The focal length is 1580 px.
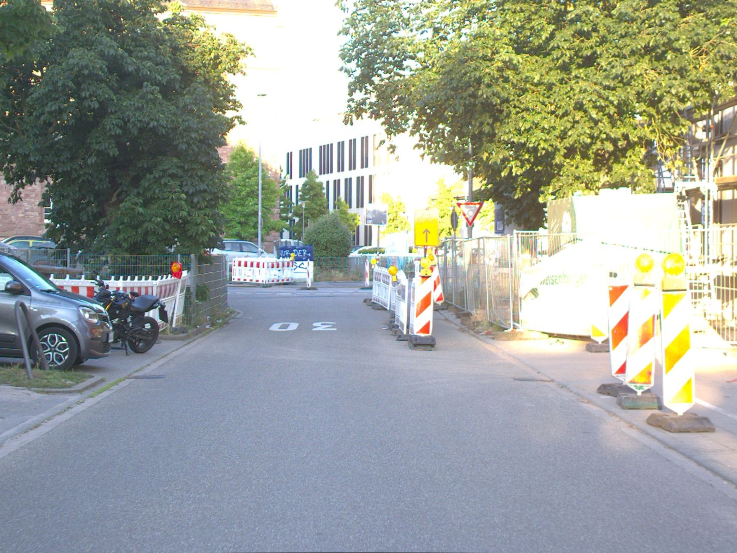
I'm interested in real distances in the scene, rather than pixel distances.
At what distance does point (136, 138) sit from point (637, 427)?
63.3 feet

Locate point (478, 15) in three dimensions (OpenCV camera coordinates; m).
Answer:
(2.24, -5.27, 32.17)

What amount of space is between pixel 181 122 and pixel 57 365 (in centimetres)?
1411

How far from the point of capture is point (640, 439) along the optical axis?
14124 millimetres

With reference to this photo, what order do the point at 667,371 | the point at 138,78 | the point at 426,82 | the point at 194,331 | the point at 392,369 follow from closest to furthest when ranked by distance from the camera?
1. the point at 667,371
2. the point at 392,369
3. the point at 194,331
4. the point at 426,82
5. the point at 138,78

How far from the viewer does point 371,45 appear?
32879 millimetres

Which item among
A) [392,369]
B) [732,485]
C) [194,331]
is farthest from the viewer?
[194,331]

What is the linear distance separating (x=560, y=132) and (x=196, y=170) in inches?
300

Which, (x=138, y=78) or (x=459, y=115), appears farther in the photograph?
(x=138, y=78)

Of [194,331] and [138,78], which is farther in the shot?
[138,78]

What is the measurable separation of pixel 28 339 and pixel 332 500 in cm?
1110

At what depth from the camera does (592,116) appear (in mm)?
30549

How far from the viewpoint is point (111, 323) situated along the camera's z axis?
2081 centimetres

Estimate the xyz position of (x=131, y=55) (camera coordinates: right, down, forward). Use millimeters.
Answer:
(-4854, -4489, 32200)

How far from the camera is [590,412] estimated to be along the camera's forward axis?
1658cm

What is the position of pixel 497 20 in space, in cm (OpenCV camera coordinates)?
(267, -528, 3288)

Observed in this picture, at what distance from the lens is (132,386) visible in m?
19.3

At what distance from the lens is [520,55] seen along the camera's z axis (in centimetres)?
3028

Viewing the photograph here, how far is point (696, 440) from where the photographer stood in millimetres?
13905

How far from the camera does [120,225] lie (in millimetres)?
34518

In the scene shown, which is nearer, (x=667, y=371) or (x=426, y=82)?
(x=667, y=371)

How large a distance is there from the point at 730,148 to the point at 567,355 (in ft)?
60.1

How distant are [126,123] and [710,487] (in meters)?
22.4
